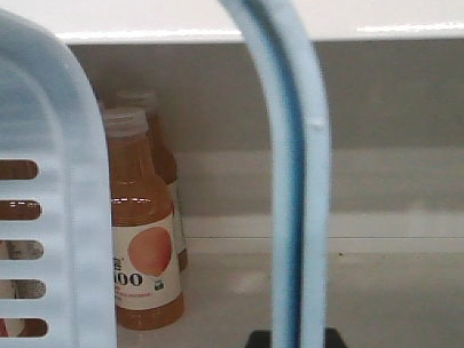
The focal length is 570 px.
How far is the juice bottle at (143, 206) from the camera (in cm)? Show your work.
Real size ≈ 20.8 cm
Opposite edges: (138, 108), (151, 329)
Apparent size = √((151 − 138)² + (329 − 108)²) = 221 px
Depth = focal length × real size ÷ apparent size = 570 × 20.8 ÷ 221 = 53.6 cm
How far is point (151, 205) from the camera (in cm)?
51.7
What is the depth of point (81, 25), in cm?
25.4
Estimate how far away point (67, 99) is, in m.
0.217
